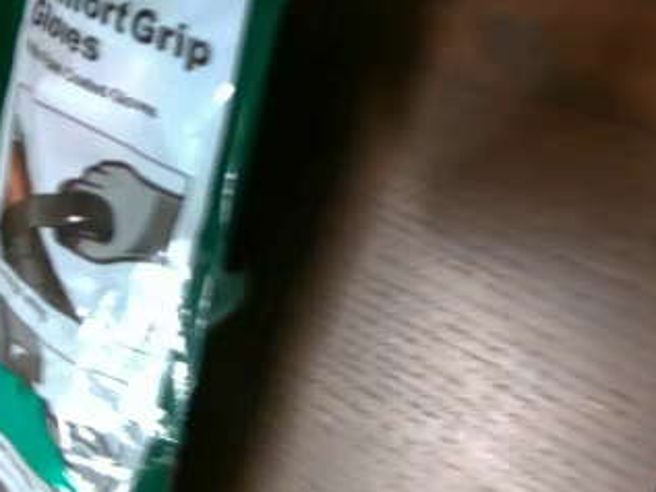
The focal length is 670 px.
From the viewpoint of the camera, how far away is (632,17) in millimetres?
120

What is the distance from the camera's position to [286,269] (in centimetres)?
16.6

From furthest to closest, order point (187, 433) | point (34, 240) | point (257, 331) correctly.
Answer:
point (187, 433) > point (257, 331) > point (34, 240)

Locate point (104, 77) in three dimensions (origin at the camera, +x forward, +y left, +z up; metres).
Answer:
(0.121, 0.040, 0.030)

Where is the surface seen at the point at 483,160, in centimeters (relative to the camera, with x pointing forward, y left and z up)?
(13.7, -3.1, 1.7)

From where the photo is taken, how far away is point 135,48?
0.381 ft

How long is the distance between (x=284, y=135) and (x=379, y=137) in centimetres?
2.4

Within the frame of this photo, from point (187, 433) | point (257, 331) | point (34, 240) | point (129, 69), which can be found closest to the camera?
point (129, 69)

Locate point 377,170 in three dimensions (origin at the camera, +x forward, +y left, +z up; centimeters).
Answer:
(14.9, -1.1, 1.6)

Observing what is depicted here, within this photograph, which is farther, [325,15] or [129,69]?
[325,15]

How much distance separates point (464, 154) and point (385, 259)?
0.096 ft

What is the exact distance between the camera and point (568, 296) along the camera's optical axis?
0.438 feet

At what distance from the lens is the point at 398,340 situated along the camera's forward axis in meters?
0.154

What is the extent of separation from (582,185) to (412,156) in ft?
0.113

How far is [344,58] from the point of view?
148 mm

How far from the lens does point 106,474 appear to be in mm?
142

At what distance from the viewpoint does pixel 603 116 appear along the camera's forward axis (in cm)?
12.5

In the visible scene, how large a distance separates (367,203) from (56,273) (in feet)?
0.224

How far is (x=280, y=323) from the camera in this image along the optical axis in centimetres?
17.0

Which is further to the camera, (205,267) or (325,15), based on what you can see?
(325,15)

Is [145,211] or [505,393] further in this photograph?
[505,393]

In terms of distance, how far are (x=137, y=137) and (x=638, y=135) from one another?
89 mm

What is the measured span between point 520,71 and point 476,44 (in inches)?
0.40
